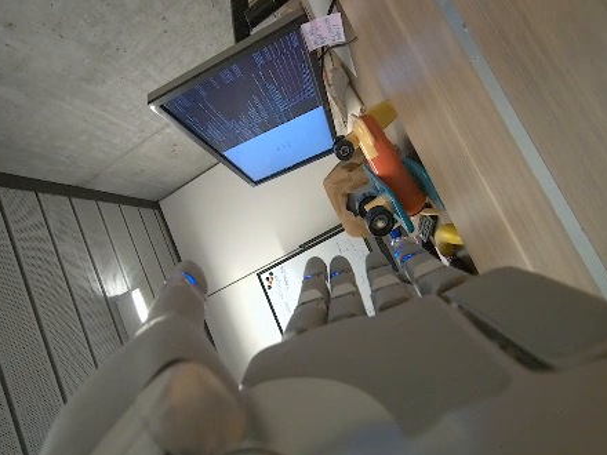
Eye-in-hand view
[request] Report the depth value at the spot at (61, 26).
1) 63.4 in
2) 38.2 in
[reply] 2) 38.2 in
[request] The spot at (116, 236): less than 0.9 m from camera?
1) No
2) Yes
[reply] 1) No
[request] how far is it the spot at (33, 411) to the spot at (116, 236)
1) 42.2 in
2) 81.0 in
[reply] 1) 42.2 in
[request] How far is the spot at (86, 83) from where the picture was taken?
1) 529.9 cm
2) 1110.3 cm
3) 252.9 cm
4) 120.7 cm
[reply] 4) 120.7 cm
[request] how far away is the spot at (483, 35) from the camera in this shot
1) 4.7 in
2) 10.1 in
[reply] 2) 10.1 in
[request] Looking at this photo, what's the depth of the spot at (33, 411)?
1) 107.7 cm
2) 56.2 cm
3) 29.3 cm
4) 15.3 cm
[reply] 1) 107.7 cm
